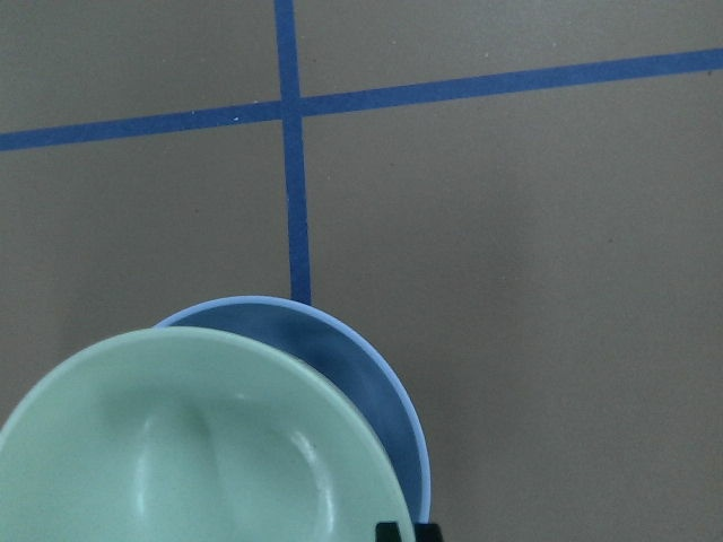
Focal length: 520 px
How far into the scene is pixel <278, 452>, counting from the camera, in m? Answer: about 0.20 m
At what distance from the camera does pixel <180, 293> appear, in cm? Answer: about 26 cm
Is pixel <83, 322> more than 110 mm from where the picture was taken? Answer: yep
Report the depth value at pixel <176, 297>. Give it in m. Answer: about 0.26 m
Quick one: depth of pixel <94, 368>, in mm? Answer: about 176 mm
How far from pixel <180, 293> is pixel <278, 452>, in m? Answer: about 0.10 m
